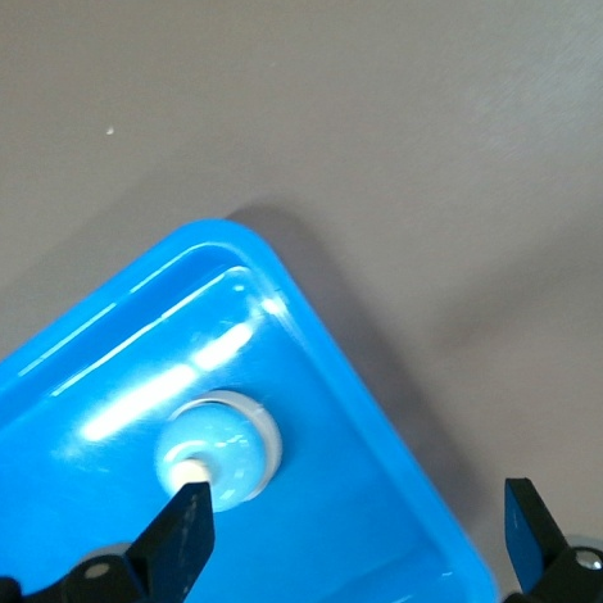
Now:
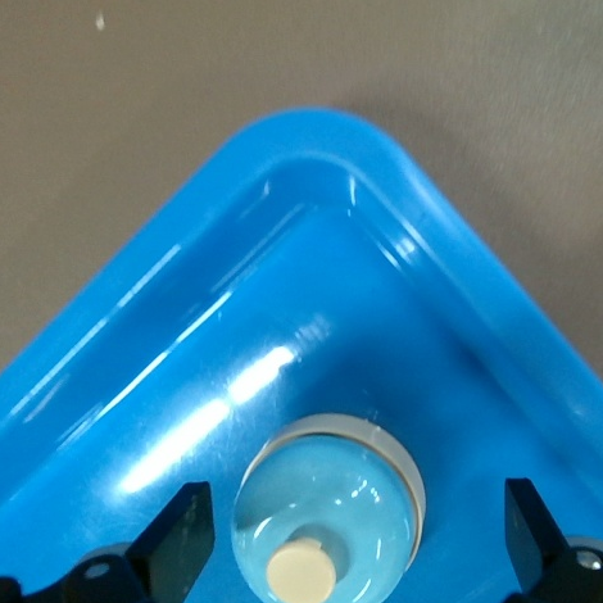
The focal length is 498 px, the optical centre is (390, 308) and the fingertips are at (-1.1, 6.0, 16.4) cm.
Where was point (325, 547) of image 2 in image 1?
[207, 465]
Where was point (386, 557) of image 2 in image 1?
[245, 478]
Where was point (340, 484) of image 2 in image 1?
[223, 433]
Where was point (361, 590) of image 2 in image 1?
[226, 492]
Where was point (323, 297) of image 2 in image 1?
[228, 322]
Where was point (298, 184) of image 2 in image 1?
[214, 256]
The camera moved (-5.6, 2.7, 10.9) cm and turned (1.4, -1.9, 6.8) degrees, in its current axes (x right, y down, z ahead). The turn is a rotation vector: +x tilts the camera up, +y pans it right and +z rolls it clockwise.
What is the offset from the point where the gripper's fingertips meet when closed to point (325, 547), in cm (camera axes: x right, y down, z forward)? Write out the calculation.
In image 1: (207, 465)
Lens distortion: small
With the camera's turn undone = (207, 465) rotated by (-1.4, 1.9, -6.8) degrees = (244, 496)
Disparity in x = 244 - 325 = -81 px
Pixels from centre = 244 - 390 = -146 px
Depth = (focal length * move right - pixels from centre * move ahead) / disparity = (498 * (-5.6) - (-146) * 10.9) / (-81) = (-2788.8 - (-1591.4)) / (-81) = -1197.4 / (-81) = 14.8 cm
Right of the camera = (x - centre x) * depth / focal length = (325 - 390) * 14.8 / 498 = -1.9 cm
Down from the camera = (y - centre y) * depth / focal length = (547 - 308) * 14.8 / 498 = 7.1 cm
Offset = (right, down, depth) - fingertips = (-1.9, 7.1, 14.8) - (-1.1, 6.0, 16.4) = (-0.8, 1.1, -1.6) cm
Would the fingertips close on that exact spot? yes
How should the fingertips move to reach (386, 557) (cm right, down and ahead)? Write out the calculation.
In image 1: (245, 478)
Lens distortion: small
With the camera's turn undone = (245, 478) rotated by (-1.4, 1.9, -6.8) degrees = (283, 505)
Disparity in x = 283 - 386 = -103 px
Pixels from centre = 283 - 390 = -107 px
Depth = (focal length * move right - pixels from centre * move ahead) / disparity = (498 * (-5.6) - (-107) * 10.9) / (-103) = (-2788.8 - (-1166.3)) / (-103) = -1622.5 / (-103) = 15.8 cm
Right of the camera = (x - centre x) * depth / focal length = (386 - 390) * 15.8 / 498 = -0.1 cm
Down from the camera = (y - centre y) * depth / focal length = (557 - 308) * 15.8 / 498 = 7.9 cm
Offset = (right, down, depth) - fingertips = (-0.1, 7.9, 15.8) - (-1.1, 6.0, 16.4) = (1.0, 1.9, -0.6) cm
Would the fingertips close on that exact spot? no
